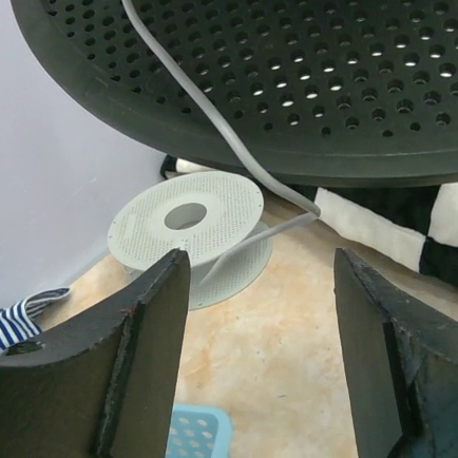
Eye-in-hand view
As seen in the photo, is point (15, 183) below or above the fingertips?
Point (15, 183) appears above the fingertips in the photo.

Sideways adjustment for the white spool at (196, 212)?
Taken left-right from the claw, the white spool at (196, 212) is located 85 millimetres to the left.

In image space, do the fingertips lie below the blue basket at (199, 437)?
No.

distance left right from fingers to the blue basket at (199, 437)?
I need to move sideways to line up with the blue basket at (199, 437), and the move is 48 millimetres to the left.

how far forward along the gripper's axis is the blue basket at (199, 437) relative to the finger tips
Moving straight along its axis, the tool tip reaches the level of the blue basket at (199, 437) after 8 millimetres.

